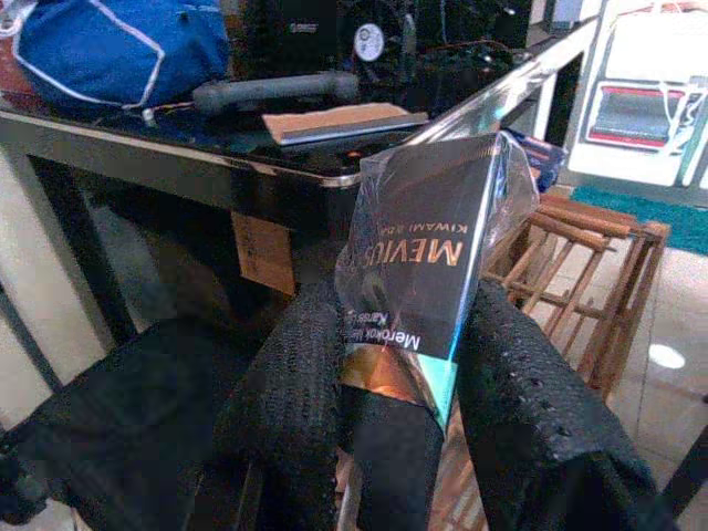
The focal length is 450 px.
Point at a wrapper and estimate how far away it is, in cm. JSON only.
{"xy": [436, 204], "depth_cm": 8.8}
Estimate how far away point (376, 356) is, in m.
0.079
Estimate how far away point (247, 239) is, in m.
0.644
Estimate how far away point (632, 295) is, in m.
0.589
